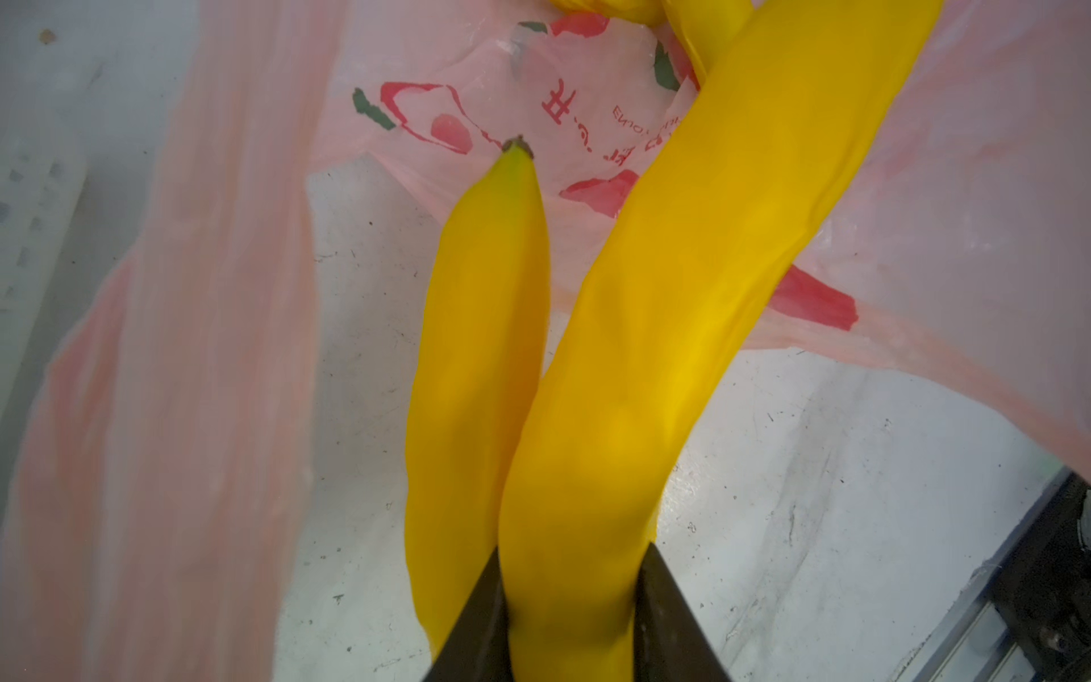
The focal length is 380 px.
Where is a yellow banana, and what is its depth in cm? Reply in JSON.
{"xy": [740, 188], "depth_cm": 6.1}
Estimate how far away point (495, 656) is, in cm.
6.0
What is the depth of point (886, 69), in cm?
6.1
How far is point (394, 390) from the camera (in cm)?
16.6
